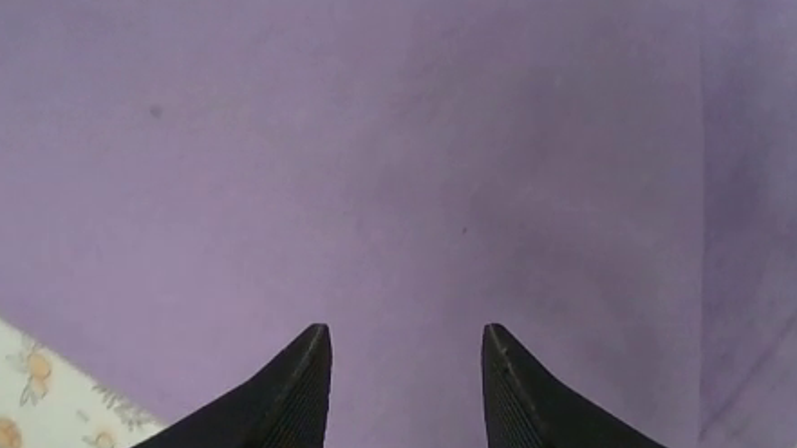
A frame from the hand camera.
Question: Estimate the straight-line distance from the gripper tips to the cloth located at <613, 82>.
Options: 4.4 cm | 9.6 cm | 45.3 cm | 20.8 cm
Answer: 9.6 cm

